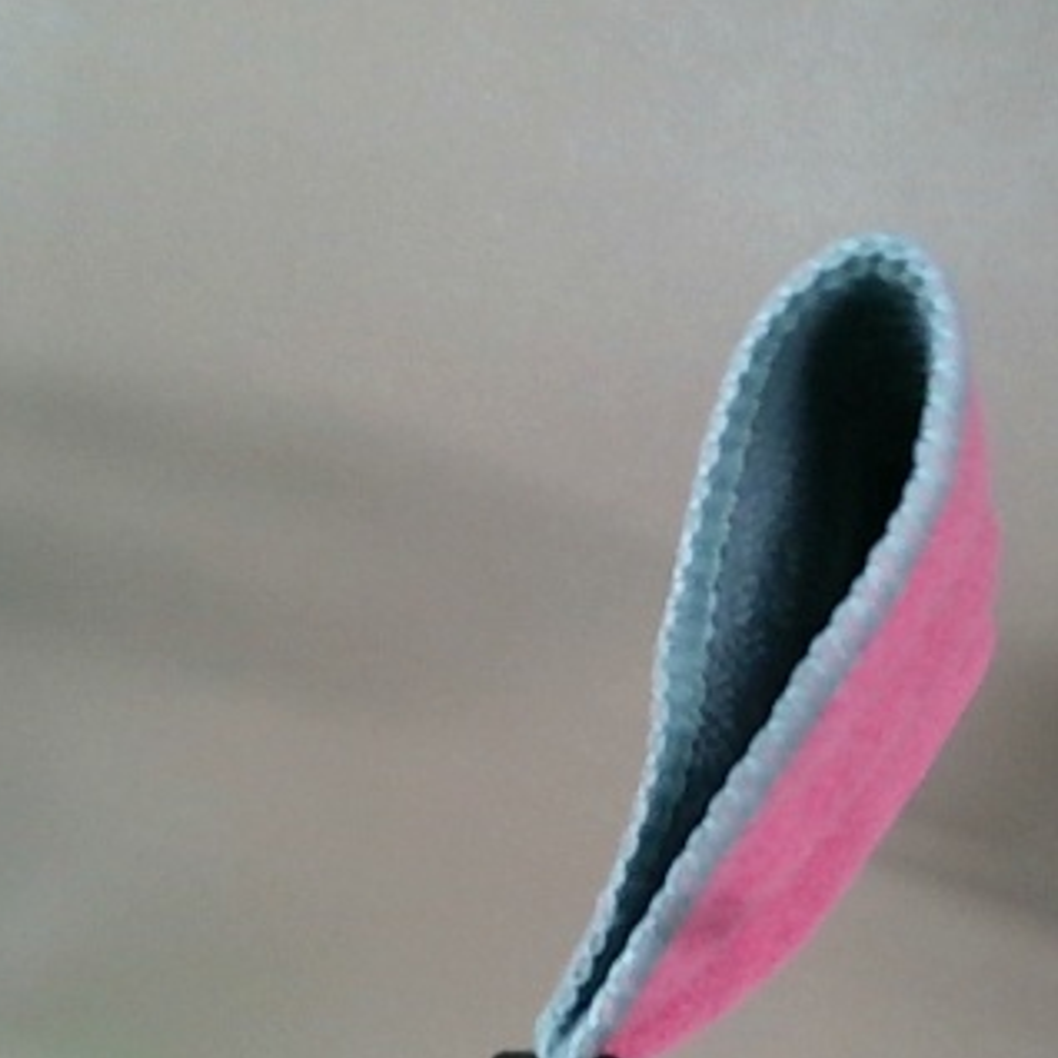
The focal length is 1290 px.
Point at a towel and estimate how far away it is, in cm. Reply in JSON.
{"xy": [826, 693], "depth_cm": 16.3}
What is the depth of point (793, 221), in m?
0.500
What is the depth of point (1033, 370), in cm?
48.2
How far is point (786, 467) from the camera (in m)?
0.176
